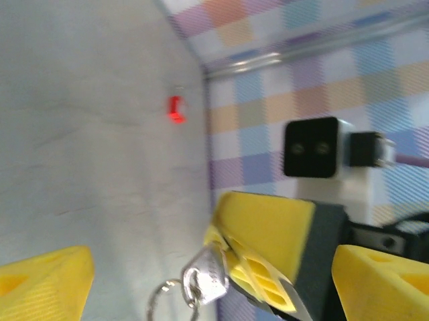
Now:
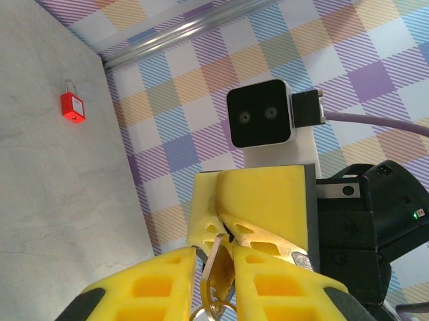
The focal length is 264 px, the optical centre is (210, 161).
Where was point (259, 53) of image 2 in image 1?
[358, 87]
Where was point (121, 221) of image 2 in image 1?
[193, 218]
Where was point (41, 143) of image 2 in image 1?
[151, 135]
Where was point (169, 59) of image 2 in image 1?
[266, 79]
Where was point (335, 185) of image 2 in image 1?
moved
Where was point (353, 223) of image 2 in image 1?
moved
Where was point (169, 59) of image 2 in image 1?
[265, 79]
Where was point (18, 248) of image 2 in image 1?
[122, 217]
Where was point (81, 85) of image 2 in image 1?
[185, 91]
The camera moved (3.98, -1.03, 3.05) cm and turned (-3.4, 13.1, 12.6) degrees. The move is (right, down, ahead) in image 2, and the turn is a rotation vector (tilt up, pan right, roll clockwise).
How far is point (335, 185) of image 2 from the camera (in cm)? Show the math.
Same point in image 1: it moved, so can't triangulate
Depth ≈ 15.2 cm
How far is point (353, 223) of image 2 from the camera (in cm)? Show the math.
Same point in image 1: it moved, so can't triangulate
Depth ≈ 13.9 cm
